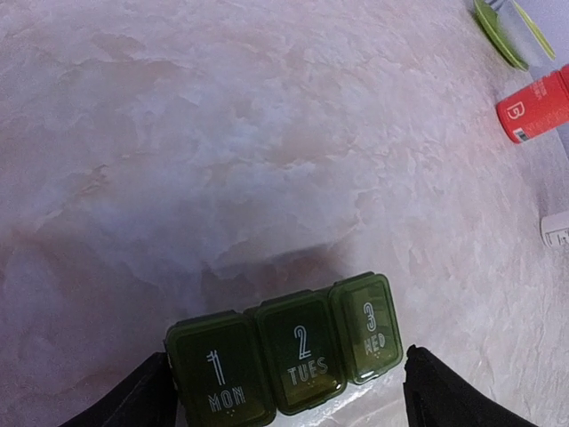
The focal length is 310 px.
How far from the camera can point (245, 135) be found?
14.0cm

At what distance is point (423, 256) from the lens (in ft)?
0.55

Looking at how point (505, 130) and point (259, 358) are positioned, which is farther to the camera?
point (505, 130)

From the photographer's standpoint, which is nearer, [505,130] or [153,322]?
[153,322]

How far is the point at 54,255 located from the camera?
94 mm

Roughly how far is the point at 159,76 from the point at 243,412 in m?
0.14

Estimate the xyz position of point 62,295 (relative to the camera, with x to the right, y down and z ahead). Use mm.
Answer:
(-81, 30, 92)

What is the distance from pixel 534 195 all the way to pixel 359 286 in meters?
0.30

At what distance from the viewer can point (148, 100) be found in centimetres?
12.4

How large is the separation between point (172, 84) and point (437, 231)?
0.17 metres

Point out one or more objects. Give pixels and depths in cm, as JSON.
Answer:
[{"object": "containers", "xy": [284, 356], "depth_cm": 9.5}]

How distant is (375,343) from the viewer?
110 millimetres

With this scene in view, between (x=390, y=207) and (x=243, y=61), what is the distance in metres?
0.11

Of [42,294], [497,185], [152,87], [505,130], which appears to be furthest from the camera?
[505,130]

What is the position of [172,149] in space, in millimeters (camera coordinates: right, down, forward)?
(-47, -27, 124)

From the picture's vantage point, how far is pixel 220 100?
0.456 ft

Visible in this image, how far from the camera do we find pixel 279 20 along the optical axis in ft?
0.56

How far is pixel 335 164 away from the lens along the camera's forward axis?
0.514 feet
